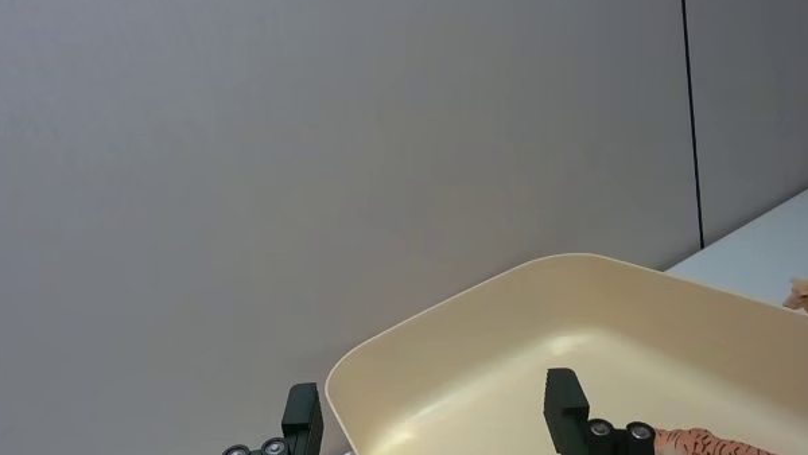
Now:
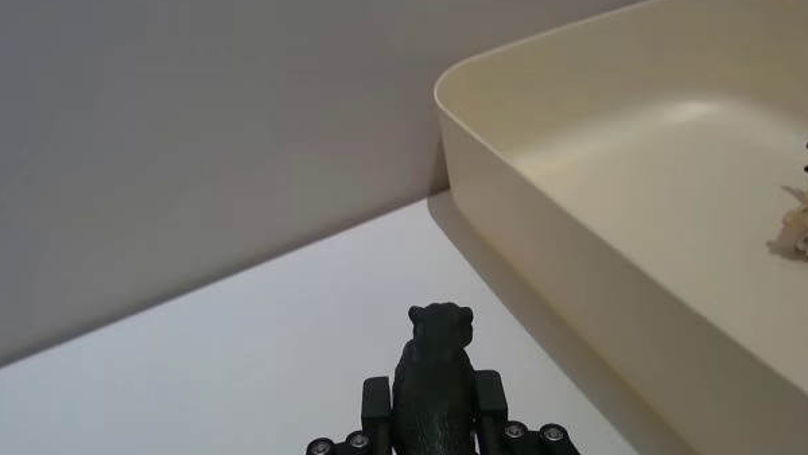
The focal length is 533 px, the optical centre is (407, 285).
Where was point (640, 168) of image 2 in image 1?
[521, 405]
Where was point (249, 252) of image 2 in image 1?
out of view
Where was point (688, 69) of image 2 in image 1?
[556, 310]
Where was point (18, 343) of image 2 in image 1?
out of view
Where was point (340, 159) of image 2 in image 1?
[264, 439]
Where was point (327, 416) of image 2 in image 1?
out of view
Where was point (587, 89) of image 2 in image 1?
[469, 343]
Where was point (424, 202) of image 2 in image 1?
out of view
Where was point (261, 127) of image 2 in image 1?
[193, 429]
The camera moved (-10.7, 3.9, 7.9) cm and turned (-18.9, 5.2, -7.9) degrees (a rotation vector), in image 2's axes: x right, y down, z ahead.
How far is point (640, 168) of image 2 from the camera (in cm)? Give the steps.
In image 1: (521, 405)
Lens distortion: small
With the camera's turn undone = (521, 405) rotated by (18.9, -5.2, 7.9) degrees = (464, 238)
Parallax in x = 464 - 640 = -176 px
Pixels from centre = 464 - 407 = 57 px
Depth = (focal length · move right - pixels from centre · move ahead) / parallax = (533 · (-10.7) - 57 · 7.9) / (-176) = (-5703.1 - 450.3) / (-176) = -6153.4 / (-176) = 35.0 cm
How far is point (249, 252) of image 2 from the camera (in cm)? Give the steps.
In image 1: out of view, so can't triangulate
Depth by eye ≈ 31.6 cm
